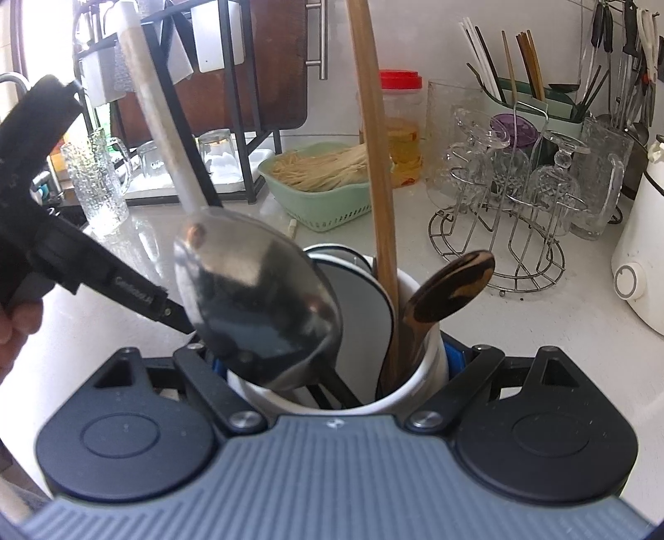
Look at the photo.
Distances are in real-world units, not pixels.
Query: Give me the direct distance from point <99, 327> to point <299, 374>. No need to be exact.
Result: ~29 cm
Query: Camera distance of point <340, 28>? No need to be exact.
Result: Depth: 38 cm.
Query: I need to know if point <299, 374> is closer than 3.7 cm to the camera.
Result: no
